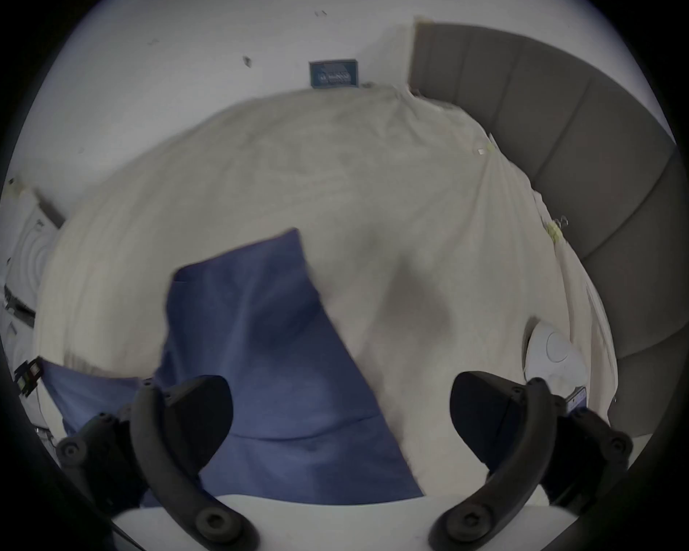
From the camera's point of view, is the surface at (294, 382) or the surface at (364, 305) farther away? Reply in plain English.
Answer:
Comparing the surface at (364, 305) with the surface at (294, 382), the object at greater depth is the surface at (364, 305).
How much further away from here is the surface at (274, 183) than the surface at (406, 345)? Reply in plain English.
Answer:
From the camera, the surface at (274, 183) is more distant than the surface at (406, 345) by 0.097 metres.
If I'm looking through this camera, how far away is the surface at (410, 265)? Reply in plain English.
Answer:
In camera coordinates, the surface at (410, 265) has a depth of 0.183 metres.
Estimate the distance between the camera and the surface at (496, 289). Reply in plain English.
Answer:
The distance between the lens and the surface at (496, 289) is 0.167 metres.
Please tell me the depth of the surface at (266, 206) as seen from the camera. Reply in plain English.
Answer:
The camera sees the surface at (266, 206) at a depth of 0.232 metres.
